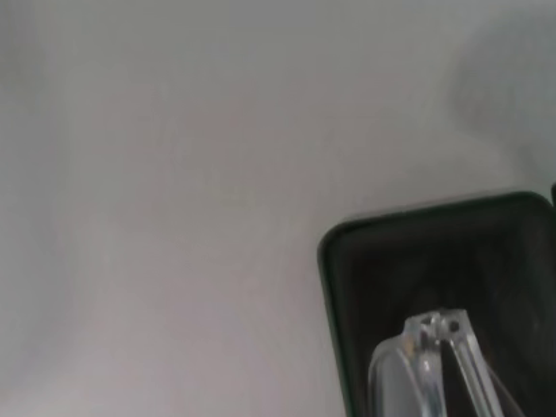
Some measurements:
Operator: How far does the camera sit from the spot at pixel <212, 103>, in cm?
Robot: Roughly 24.5 cm.
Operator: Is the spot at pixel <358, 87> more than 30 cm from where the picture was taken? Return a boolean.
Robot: False
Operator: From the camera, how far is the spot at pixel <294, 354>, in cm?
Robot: Roughly 23.8 cm.
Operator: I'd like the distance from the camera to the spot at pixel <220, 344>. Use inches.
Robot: Roughly 9.4 in.
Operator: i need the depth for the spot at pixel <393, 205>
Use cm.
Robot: Roughly 24.2 cm.
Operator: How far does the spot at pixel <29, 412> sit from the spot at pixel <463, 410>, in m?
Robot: Roughly 0.122 m.
